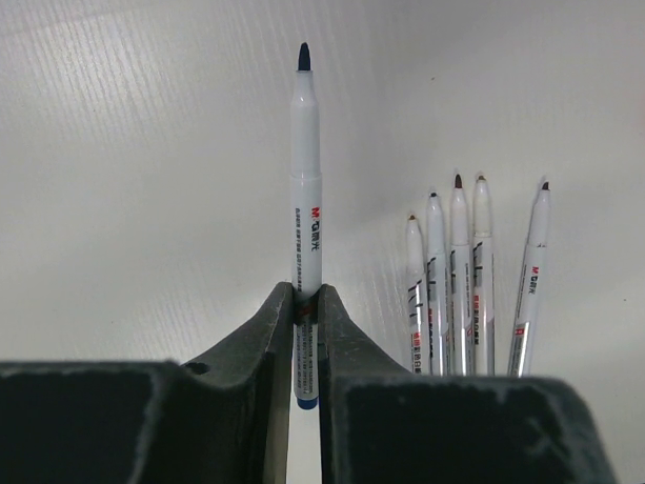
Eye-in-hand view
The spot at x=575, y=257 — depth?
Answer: 22.1 cm
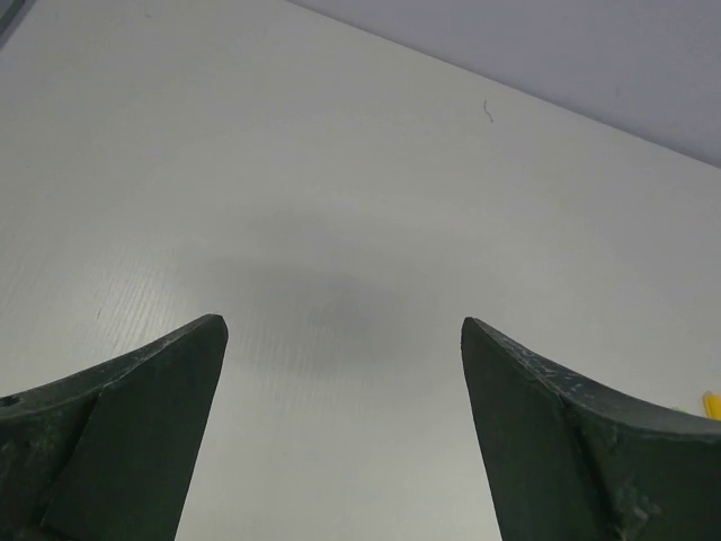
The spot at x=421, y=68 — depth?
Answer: 53.8 cm
